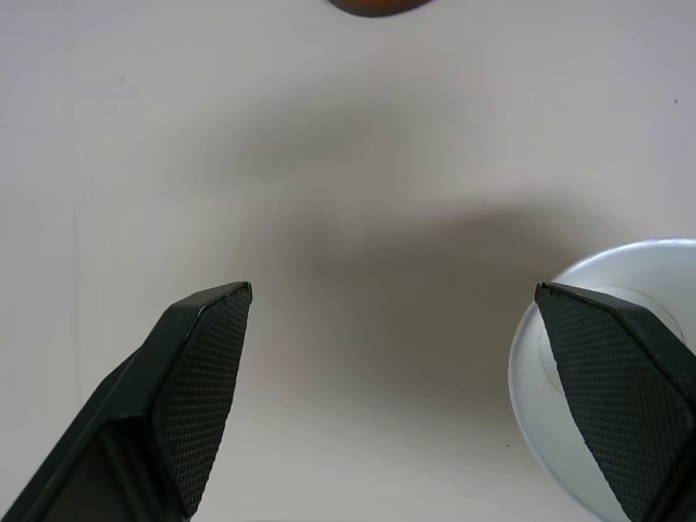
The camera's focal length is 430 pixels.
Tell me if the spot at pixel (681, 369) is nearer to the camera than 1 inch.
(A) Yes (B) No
B
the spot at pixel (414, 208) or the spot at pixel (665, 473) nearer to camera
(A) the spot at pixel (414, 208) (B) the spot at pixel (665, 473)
B
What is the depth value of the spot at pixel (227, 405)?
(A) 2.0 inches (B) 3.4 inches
B
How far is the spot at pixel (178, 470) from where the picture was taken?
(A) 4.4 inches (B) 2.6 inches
B
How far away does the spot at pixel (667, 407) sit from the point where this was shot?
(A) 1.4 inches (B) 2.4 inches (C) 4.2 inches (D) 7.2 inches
B
